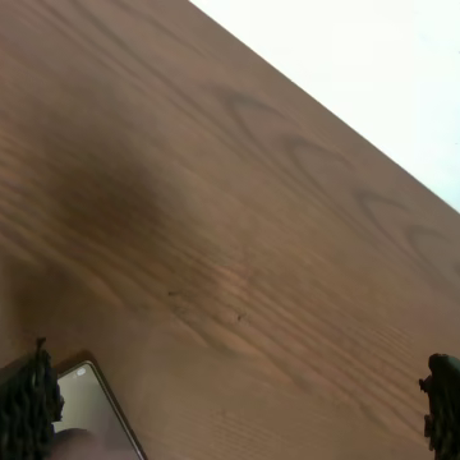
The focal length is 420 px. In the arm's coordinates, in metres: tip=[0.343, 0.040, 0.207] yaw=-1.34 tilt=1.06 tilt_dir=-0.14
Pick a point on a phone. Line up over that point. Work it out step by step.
Phone: pixel (92, 426)
Where the gripper would land: (58, 422)
Gap right in the image ≈ 0.018 m
Gap up in the image ≈ -0.001 m
Image right, in the arm's axes = (cos(yaw), sin(yaw)) = (cos(-1.34), sin(-1.34)) = (0.229, -0.973)
Image up, in the arm's axes = (-sin(yaw), cos(yaw)) = (0.973, 0.229)
Move = gap right × image right + gap up × image up = 0.018 × (0.229, -0.973) + (-0.001) × (0.973, 0.229) = (0.003, -0.018) m
New position = tip + move = (0.343, 0.040) + (0.003, -0.018) = (0.346, 0.022) m
Length of the move = √(0.003² + (-0.018)²) = 0.018 m
Lined up to begin with (within 0.02 m)? 0.018 < 0.02, so yes
